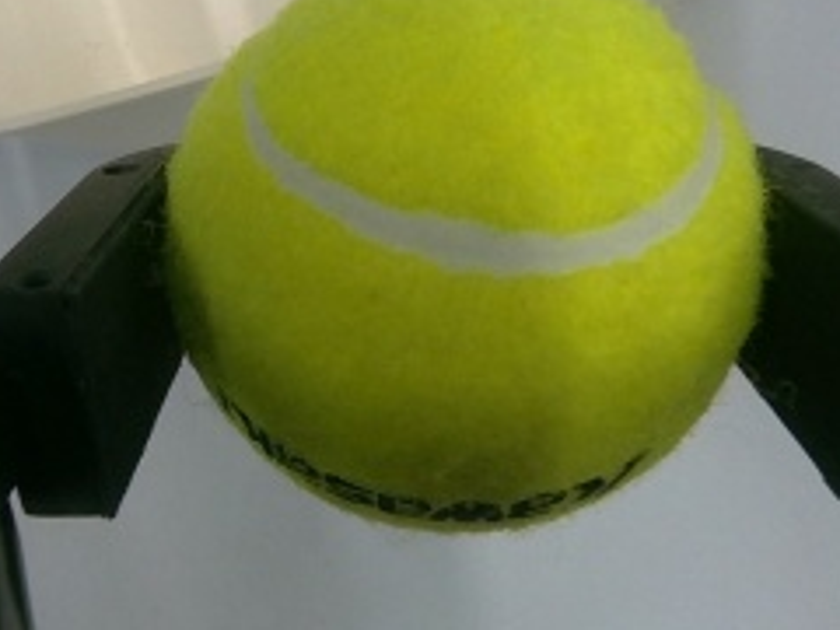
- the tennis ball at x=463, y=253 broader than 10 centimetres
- no
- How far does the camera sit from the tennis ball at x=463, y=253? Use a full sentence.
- The tennis ball at x=463, y=253 appears at a camera distance of 67 millimetres.
